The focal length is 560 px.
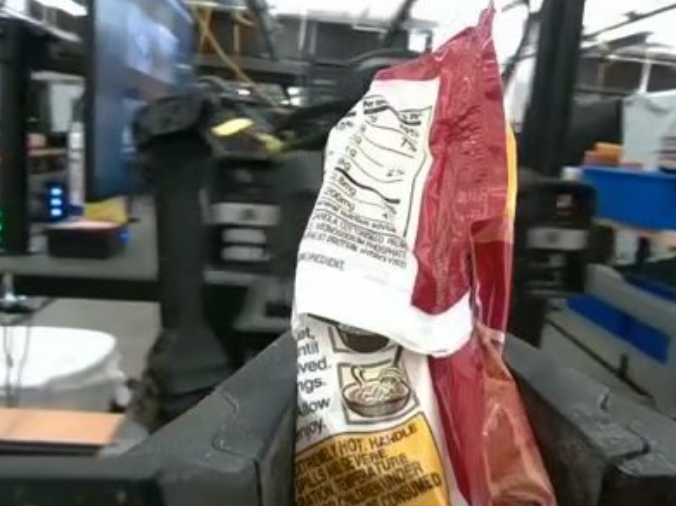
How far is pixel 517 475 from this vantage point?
72 mm

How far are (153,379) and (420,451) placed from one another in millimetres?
540

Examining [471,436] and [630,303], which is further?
[630,303]

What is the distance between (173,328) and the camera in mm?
566

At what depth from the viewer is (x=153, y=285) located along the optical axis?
0.93 metres

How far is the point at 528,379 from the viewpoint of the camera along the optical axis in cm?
7.9

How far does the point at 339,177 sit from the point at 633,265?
133.65 inches

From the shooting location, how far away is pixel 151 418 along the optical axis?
57.7cm

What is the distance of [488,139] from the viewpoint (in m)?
0.09

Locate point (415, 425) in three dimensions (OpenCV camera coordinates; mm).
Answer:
(11, 23, 75)

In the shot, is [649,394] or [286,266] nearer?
[286,266]

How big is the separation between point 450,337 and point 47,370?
1.44m

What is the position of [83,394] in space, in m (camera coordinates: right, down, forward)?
(-0.620, 0.346, 1.361)

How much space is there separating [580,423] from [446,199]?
0.04 metres

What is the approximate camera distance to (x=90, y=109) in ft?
2.66

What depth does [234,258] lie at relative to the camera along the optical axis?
0.914 ft

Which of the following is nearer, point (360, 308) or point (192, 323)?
point (360, 308)

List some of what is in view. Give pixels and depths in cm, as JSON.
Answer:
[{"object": "crinkly red Maruchan noodle packet", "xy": [414, 285], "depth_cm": 8.1}]
